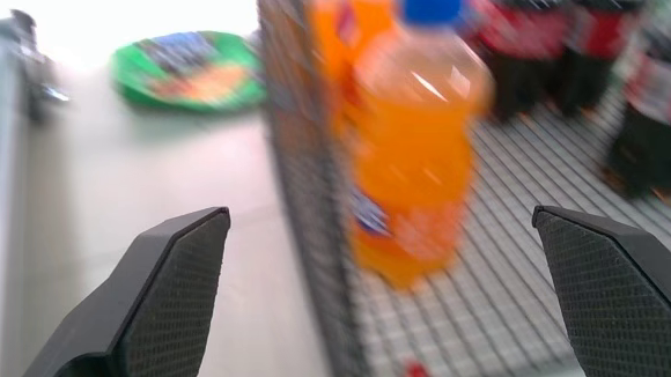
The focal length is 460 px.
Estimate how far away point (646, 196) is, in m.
0.311
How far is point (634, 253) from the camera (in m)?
0.073
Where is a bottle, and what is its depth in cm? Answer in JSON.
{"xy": [424, 83], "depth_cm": 19.2}
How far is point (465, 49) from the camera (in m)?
0.197
